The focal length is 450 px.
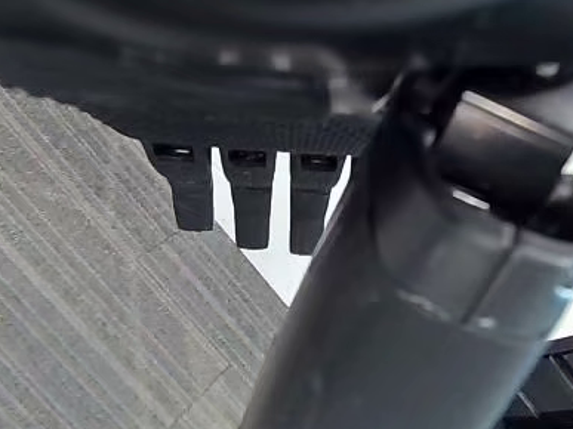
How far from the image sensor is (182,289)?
713mm

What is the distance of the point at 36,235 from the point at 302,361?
0.662 m

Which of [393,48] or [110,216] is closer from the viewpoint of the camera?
[393,48]

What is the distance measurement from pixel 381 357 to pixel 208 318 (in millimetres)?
694

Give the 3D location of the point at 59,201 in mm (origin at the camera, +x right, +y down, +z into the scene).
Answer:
(-318, -16, 664)

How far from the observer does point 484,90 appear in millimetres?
49

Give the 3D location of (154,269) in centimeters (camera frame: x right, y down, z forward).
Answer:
(-20.1, 8.6, 70.0)

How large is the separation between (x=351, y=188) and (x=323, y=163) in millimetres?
50

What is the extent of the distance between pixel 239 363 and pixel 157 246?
227 millimetres

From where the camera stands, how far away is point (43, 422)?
563mm

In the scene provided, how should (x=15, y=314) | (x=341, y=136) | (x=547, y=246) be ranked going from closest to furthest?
(x=547, y=246) < (x=341, y=136) < (x=15, y=314)

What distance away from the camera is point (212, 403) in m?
0.675

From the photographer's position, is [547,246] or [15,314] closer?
[547,246]

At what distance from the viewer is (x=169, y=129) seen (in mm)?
79

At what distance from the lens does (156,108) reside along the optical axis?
2.62 inches

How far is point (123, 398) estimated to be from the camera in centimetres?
61.3

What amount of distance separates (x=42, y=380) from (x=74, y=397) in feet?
0.145

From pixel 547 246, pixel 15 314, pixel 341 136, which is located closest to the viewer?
pixel 547 246

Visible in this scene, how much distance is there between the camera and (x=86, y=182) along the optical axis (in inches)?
27.45

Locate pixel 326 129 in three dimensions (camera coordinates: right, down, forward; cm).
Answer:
(0.7, -1.4, 7.3)

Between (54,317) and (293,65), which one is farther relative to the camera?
(54,317)

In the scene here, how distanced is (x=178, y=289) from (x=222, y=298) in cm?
7.5

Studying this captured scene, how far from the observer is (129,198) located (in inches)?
28.45
